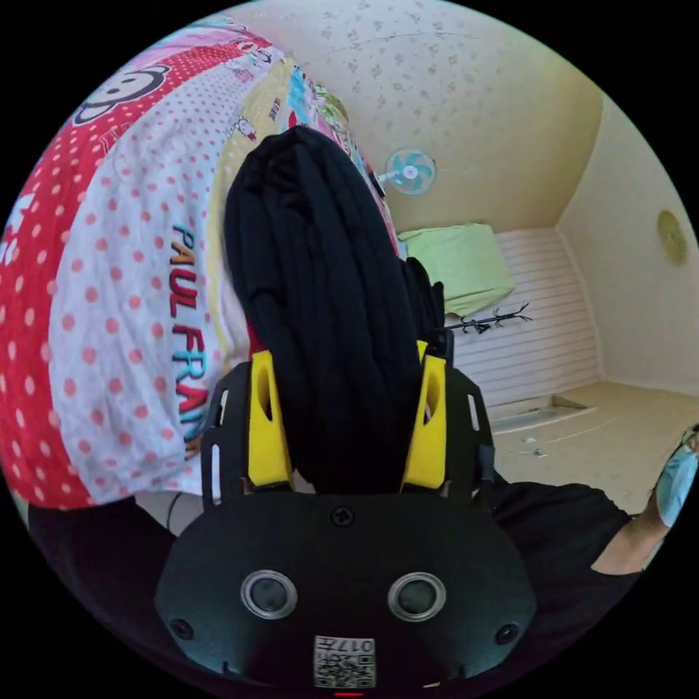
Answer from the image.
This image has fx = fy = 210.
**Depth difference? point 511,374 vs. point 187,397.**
194.0 centimeters

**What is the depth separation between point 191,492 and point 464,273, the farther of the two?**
176.6 centimeters

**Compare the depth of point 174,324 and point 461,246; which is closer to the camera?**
point 174,324

